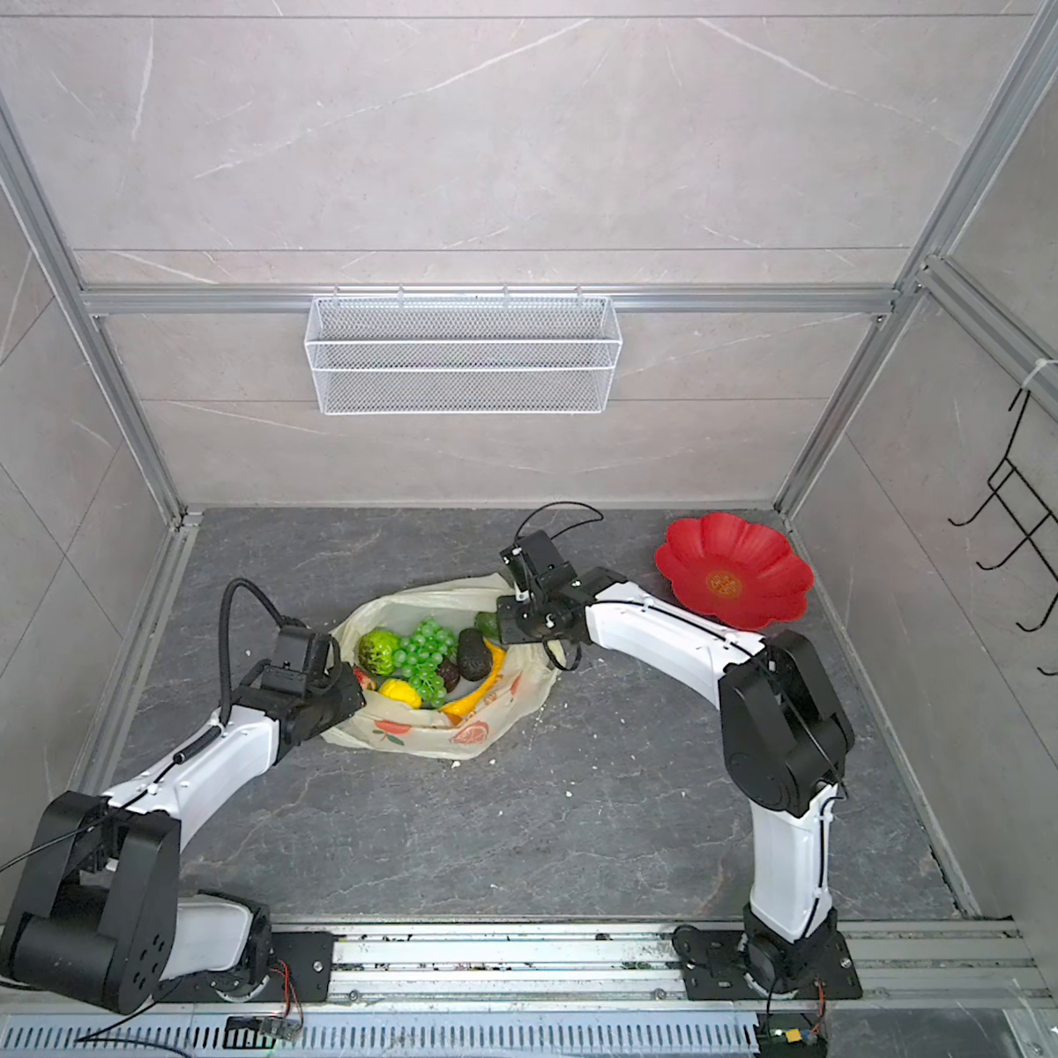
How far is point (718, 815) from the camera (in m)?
0.866
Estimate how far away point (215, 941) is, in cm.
59.8
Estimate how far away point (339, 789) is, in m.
0.889
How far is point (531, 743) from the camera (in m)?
0.930
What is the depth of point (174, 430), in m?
1.131
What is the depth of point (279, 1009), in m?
0.722
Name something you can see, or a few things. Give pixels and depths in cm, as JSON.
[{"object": "white wire mesh basket", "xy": [355, 366], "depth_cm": 95.5}, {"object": "aluminium base rail", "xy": [311, 992], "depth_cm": 72.9}]
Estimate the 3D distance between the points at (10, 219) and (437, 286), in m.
0.555
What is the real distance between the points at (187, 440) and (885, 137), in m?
1.114
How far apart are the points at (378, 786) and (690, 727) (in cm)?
46.4
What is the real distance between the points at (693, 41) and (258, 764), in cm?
90.5
